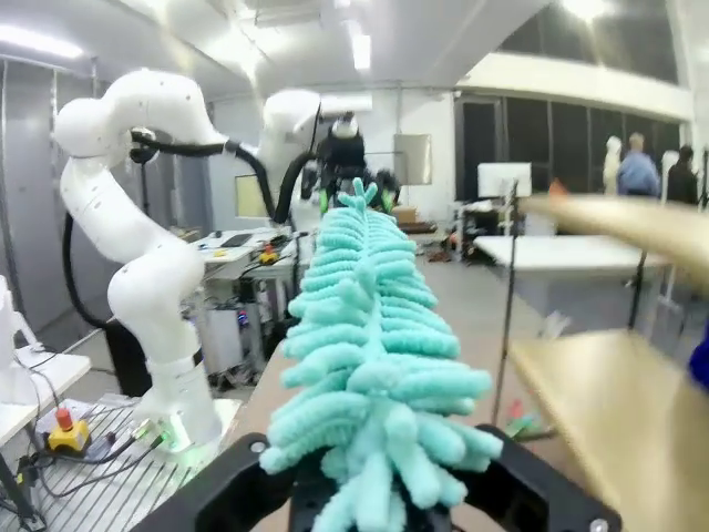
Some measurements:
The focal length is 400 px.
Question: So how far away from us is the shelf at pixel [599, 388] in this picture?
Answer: 0.358 metres

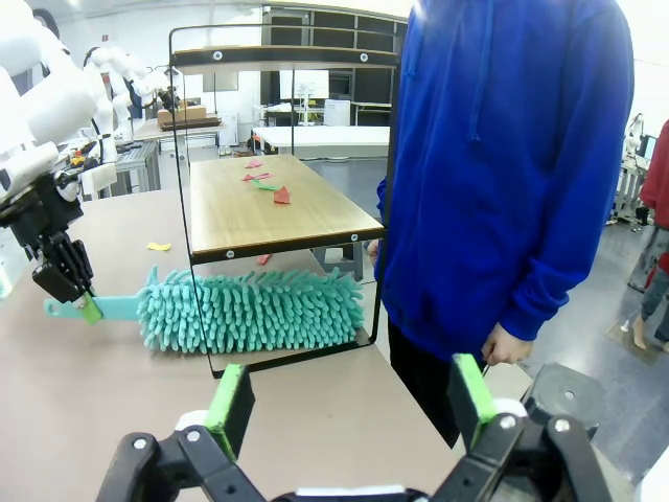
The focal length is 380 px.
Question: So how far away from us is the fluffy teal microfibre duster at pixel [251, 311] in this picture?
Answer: 0.444 metres

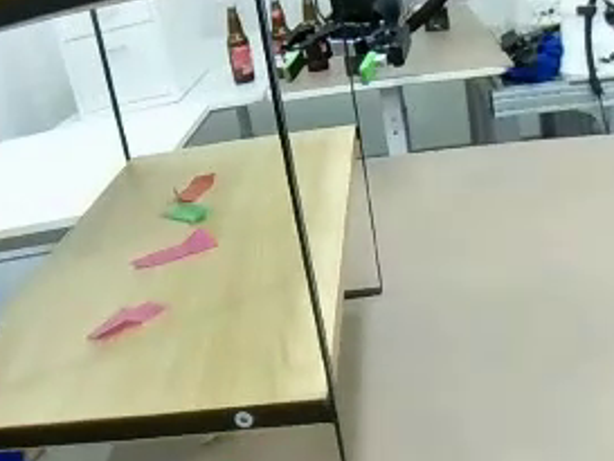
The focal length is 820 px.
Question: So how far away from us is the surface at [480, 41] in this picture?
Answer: 2.269 metres

